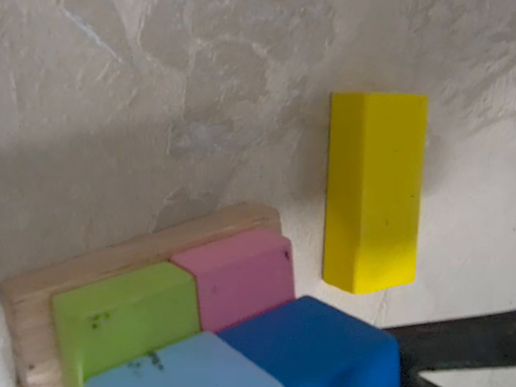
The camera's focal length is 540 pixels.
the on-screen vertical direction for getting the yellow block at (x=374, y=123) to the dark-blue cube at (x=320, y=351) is down
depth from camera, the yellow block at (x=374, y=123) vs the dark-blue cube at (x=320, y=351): farther
